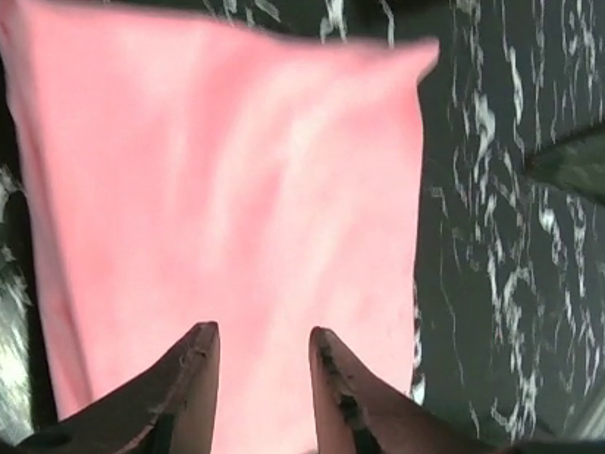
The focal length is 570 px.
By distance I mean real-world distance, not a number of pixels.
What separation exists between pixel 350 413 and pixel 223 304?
0.150 meters

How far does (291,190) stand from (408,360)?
0.149 metres

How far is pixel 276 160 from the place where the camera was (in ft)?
0.810

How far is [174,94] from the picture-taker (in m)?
0.218

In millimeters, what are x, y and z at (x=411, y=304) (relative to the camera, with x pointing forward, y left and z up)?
(337, -64, -46)

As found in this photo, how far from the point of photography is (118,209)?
200mm

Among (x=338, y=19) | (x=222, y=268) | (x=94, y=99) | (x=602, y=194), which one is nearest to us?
(x=94, y=99)

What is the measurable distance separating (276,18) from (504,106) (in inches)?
9.00

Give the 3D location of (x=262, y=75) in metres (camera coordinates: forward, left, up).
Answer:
(0.237, 0.017, 0.061)

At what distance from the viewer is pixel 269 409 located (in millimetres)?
253

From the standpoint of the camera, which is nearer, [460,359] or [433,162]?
[433,162]

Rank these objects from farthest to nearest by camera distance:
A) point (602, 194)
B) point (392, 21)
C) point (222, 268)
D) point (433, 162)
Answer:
1. point (433, 162)
2. point (392, 21)
3. point (602, 194)
4. point (222, 268)

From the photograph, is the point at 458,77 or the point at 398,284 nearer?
the point at 398,284

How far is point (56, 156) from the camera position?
0.183 meters

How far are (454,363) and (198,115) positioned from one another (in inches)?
11.36

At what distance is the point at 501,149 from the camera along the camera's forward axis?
44.3cm

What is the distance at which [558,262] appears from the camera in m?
0.537

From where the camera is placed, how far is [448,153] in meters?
0.393

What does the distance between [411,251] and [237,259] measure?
13.0 centimetres

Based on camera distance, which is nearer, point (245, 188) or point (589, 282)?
point (245, 188)

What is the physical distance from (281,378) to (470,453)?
192 millimetres

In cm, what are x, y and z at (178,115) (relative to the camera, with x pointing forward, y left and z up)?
(21.9, 4.7, 4.2)

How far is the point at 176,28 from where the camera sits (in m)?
0.218
